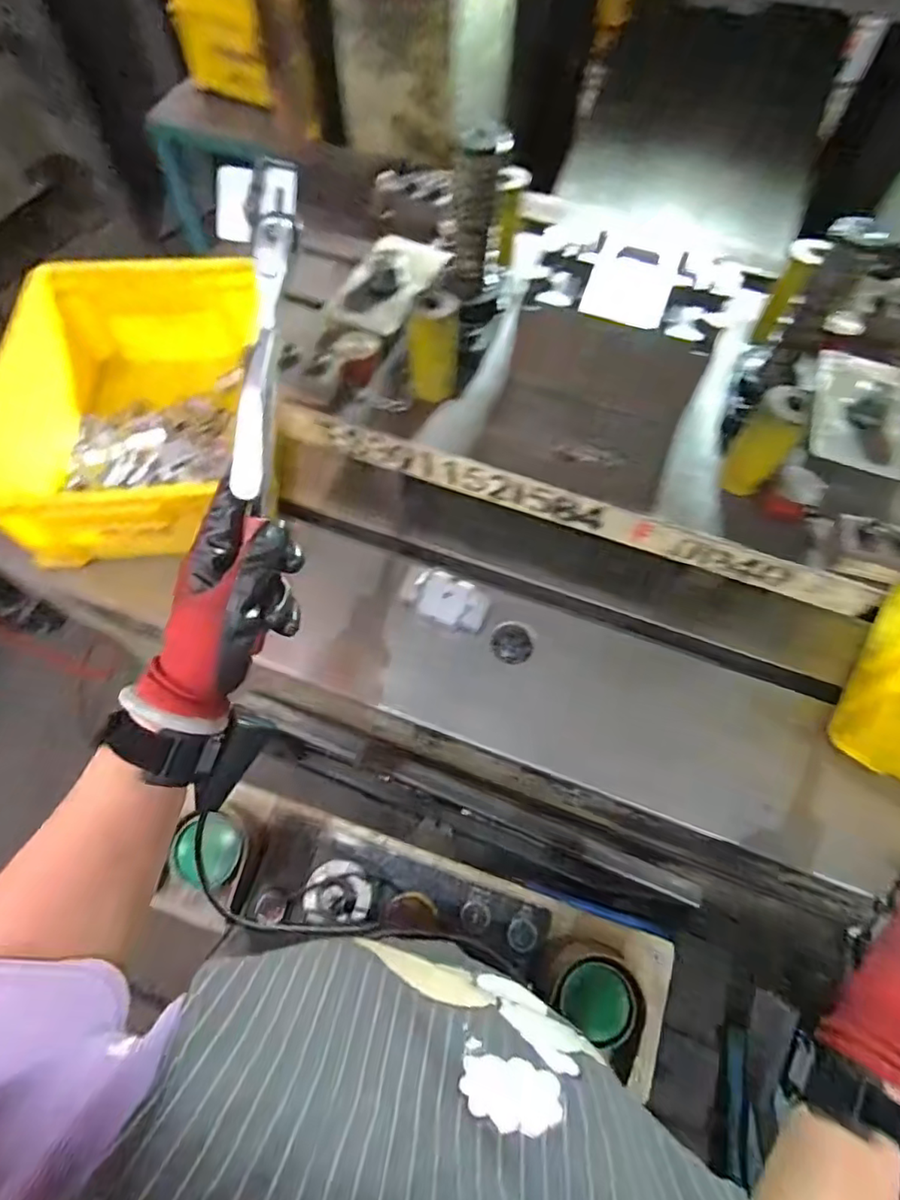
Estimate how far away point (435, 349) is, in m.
0.51
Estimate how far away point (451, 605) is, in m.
0.59
